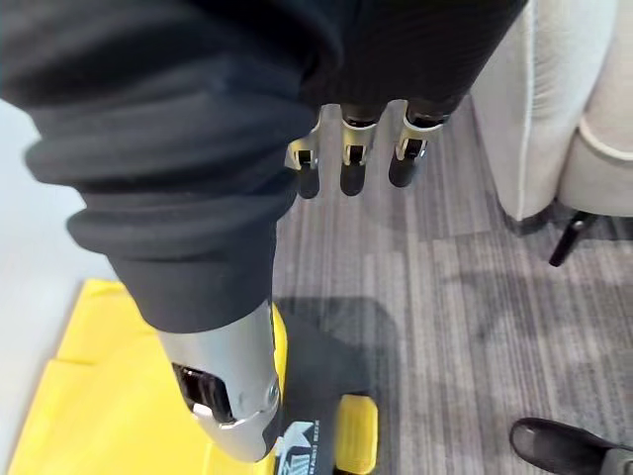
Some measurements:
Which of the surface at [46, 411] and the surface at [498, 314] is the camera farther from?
The surface at [498, 314].
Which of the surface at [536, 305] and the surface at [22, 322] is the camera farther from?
The surface at [536, 305].
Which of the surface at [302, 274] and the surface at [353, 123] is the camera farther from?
The surface at [302, 274].
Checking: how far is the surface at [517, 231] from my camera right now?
About 57 cm.
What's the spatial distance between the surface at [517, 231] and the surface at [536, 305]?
About 14 cm.
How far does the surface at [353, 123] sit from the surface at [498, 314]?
About 53 cm.
